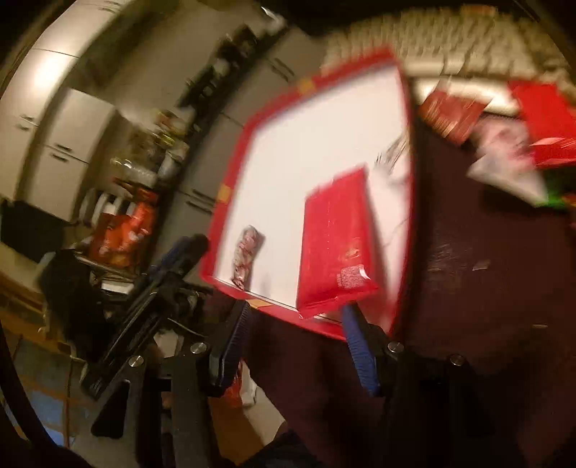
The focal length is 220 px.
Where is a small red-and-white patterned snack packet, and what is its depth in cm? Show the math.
Position in the image: (247, 257)
Edge pixels: (236, 285), (254, 228)
Size in the image = √((254 - 236)² + (285 - 228)²) = 60 px
True size ≈ 7.2 cm
Distance = focal length × true size / size in the image = 220 × 7.2 / 60 = 26.4 cm
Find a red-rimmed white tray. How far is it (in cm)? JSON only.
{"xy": [230, 202], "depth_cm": 32.4}
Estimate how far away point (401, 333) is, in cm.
12.8
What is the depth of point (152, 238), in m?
0.835
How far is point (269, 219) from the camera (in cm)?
25.0
